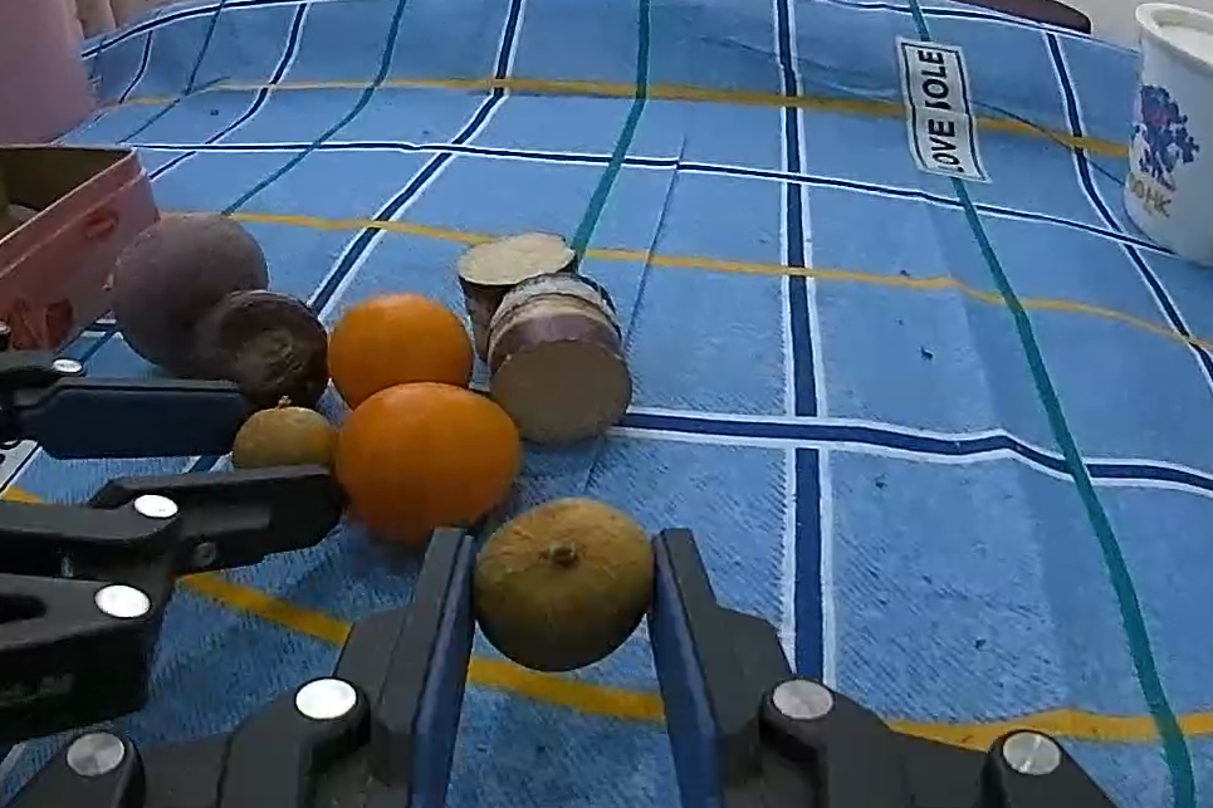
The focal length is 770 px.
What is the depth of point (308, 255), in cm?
27.2
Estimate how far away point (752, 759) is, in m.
0.07
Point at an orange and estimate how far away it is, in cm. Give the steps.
Location: (430, 454)
Endpoints: (341, 487), (514, 425)
Span in pixels = sqrt((514 - 341)^2 + (487 - 425)^2) = 184 px
Real span: about 4.0 cm
Distance = focal length * real span / span in pixels = 770 * 4.0 / 184 = 16.7 cm
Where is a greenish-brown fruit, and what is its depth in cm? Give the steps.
Location: (562, 578)
Endpoints: (474, 584), (651, 584)
Span in pixels = 651 - 474 = 177 px
Real span: about 2.5 cm
Distance = focal length * real span / span in pixels = 770 * 2.5 / 177 = 10.9 cm
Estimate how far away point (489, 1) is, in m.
0.42
